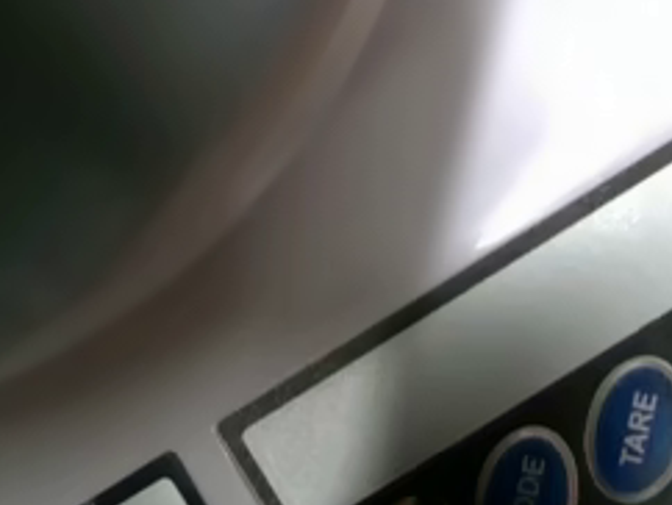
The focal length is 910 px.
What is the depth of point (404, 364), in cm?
9.9
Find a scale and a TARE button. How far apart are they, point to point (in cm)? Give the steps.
Scale: at (556, 314), depth ~ 9.8 cm
TARE button: at (634, 434), depth ~ 9.7 cm
Difference across the image ~ 1.5 cm
Depth difference = 9.8 - 9.7 = 0.1 cm
Total distance = sqrt(difference across the image**2 + depth difference**2) = sqrt(1.5**2 + 0.1**2) = 1.5 cm
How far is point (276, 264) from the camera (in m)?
0.100
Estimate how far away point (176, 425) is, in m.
0.100
